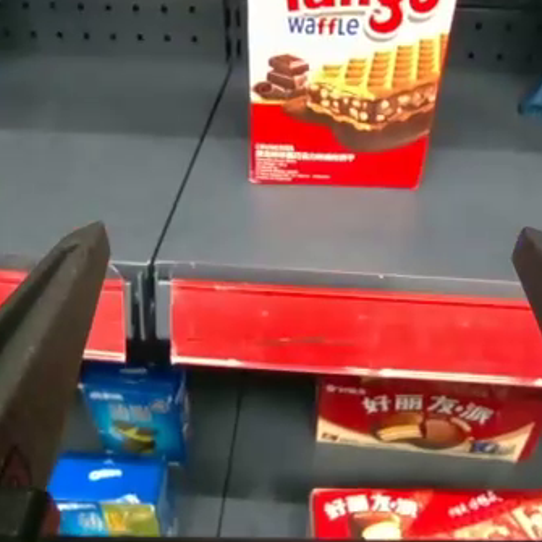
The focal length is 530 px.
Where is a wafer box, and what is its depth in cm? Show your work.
Position in the image: (353, 73)
Opposite edges: (248, 78), (440, 78)
Apparent span = 440 − 248 = 192 px
True span ≈ 10.8 cm
Depth = focal length × true span ÷ apparent span = 530 × 10.8 ÷ 192 = 29.8 cm
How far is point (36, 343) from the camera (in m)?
0.089
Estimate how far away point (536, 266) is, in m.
0.116
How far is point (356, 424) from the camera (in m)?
0.654
